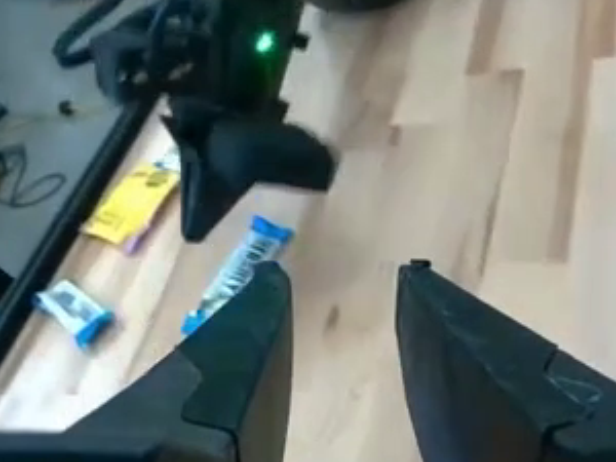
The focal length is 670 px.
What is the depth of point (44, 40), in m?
3.418
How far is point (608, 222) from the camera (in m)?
0.349
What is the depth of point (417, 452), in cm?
32.0
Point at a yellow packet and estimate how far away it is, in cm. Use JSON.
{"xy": [130, 204], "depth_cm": 55.7}
